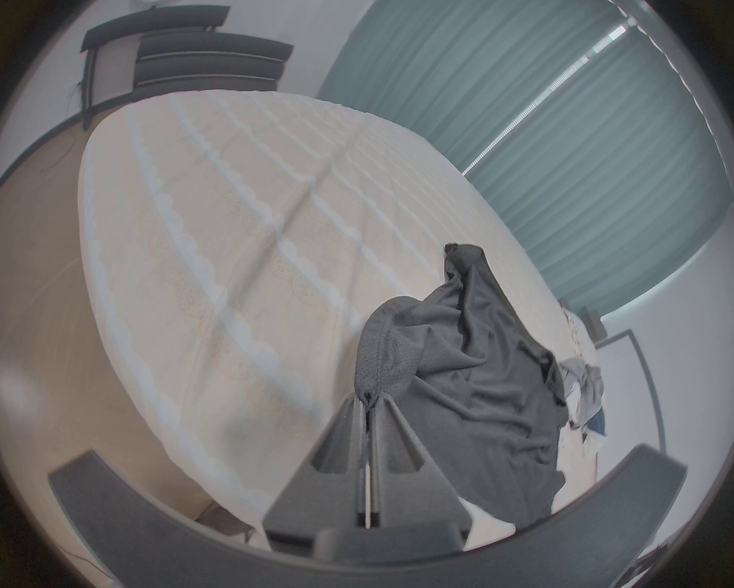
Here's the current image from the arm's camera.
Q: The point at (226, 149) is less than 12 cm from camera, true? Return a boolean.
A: false
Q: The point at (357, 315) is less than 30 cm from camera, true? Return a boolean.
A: true
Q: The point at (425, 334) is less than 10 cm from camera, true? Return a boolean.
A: false
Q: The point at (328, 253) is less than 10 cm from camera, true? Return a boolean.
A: false
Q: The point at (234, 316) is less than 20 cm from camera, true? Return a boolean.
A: true
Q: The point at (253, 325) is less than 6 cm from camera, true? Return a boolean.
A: false
